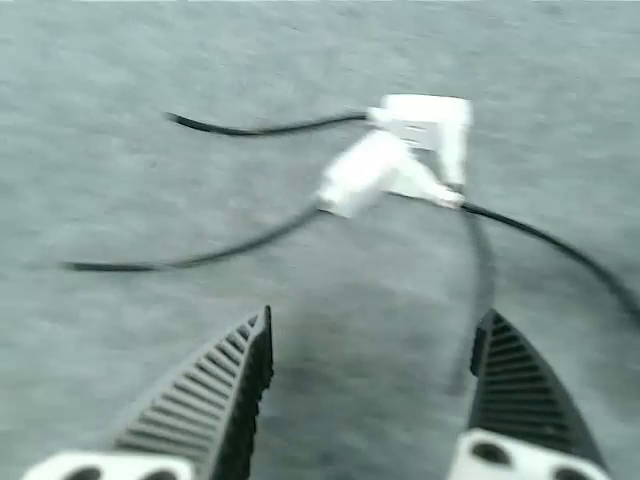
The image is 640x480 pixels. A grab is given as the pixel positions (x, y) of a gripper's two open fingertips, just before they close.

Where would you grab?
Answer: [[336, 143], [372, 243]]

